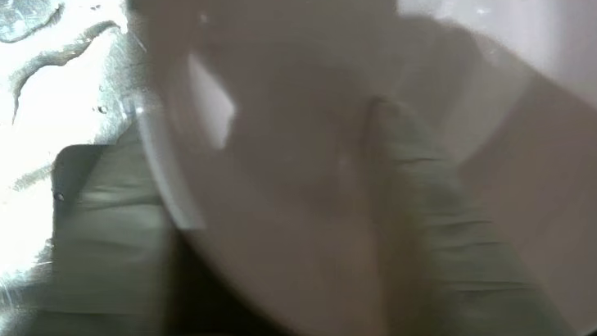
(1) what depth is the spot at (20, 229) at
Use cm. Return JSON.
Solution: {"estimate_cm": 12.8}
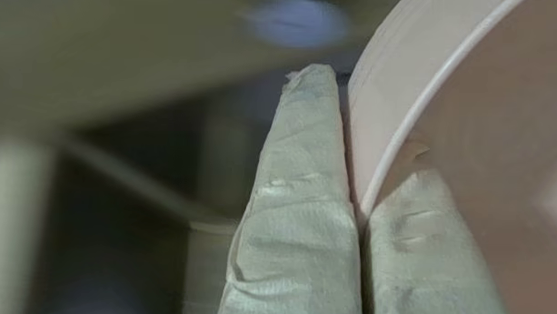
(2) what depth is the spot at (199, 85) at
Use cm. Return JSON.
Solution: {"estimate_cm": 40.5}
